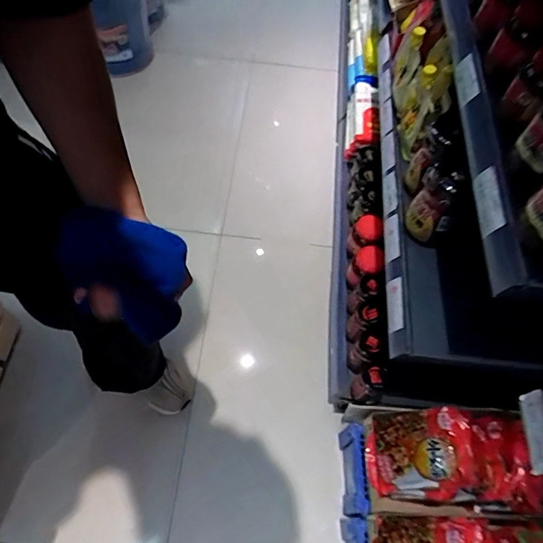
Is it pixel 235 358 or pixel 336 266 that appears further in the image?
pixel 235 358

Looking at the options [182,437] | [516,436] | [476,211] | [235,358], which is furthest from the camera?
[235,358]

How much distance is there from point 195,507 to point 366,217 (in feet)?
2.56

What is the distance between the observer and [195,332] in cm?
112.0

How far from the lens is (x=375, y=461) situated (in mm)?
852

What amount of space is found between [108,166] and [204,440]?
0.78m

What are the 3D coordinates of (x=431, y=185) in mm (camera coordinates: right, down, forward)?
(288, -155, 815)

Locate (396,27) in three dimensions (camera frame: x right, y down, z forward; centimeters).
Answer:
(37.1, -72.2, 134.3)

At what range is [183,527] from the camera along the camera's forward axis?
0.96 m

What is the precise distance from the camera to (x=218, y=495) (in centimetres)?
100.6

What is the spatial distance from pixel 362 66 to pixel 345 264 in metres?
0.89

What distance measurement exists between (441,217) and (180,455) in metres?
0.77

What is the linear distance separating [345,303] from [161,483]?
585 millimetres

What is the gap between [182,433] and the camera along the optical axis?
3.484 feet

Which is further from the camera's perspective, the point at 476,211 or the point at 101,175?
the point at 476,211

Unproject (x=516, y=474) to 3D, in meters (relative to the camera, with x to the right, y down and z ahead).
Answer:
(0.418, 0.346, 0.773)

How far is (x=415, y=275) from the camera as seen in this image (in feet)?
2.74

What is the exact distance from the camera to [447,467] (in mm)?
758

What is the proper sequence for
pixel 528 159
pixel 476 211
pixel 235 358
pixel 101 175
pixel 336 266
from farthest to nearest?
pixel 235 358 → pixel 336 266 → pixel 476 211 → pixel 528 159 → pixel 101 175

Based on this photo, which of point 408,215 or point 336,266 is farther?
point 336,266

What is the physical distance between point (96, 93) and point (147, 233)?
14.7 cm

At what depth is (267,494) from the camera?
1.00 metres

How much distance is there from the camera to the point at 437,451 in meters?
0.78
